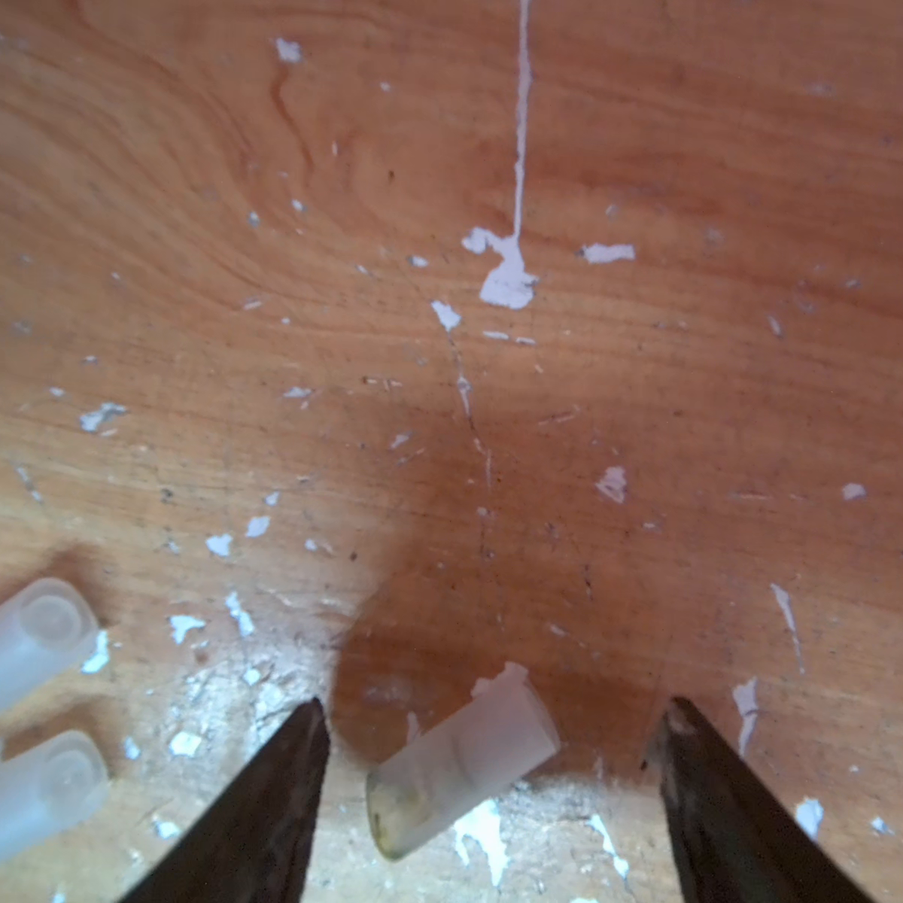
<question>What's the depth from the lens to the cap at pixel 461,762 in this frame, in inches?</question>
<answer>4.1 inches.</answer>
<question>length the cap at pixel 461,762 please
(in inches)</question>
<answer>1.7 inches.</answer>
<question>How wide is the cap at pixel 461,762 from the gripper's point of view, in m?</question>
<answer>0.018 metres.</answer>
